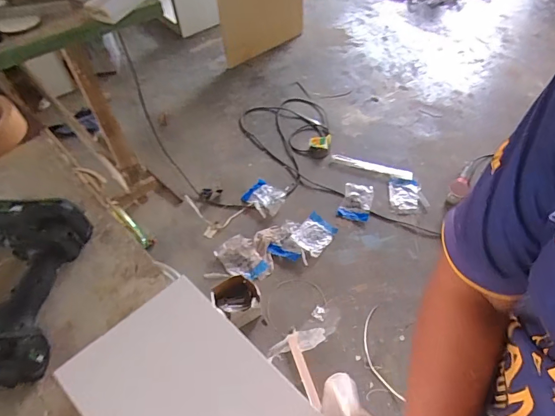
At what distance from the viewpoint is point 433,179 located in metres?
1.779

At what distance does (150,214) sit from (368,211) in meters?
0.914

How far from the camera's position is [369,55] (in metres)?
2.408

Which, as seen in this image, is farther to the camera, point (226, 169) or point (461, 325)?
point (226, 169)

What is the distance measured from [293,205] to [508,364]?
1364 mm

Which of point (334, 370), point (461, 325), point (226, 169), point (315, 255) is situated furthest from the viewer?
point (226, 169)

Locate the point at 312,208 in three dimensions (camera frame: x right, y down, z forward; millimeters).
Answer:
(158, 6, 1662)

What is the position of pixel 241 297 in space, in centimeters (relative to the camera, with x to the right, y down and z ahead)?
(-11.8, 31.5, 135.6)

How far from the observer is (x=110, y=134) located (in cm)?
149.3

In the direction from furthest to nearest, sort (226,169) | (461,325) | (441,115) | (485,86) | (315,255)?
(485,86) > (441,115) > (226,169) > (315,255) > (461,325)

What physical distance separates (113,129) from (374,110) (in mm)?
1288

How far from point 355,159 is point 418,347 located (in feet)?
5.110

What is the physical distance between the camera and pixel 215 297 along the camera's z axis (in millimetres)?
1328

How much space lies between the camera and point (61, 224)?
1.816 ft

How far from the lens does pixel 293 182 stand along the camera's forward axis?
1.791m

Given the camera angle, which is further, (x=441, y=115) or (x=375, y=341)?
(x=441, y=115)

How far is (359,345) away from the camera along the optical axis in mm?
1287

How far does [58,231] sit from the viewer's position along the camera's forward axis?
1.808ft

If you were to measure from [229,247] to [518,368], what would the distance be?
1315 mm

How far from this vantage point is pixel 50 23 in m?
0.978

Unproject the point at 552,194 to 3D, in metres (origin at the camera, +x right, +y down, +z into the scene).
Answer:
(0.172, -0.009, 0.229)

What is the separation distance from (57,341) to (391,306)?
1.104 metres

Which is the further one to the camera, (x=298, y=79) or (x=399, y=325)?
(x=298, y=79)
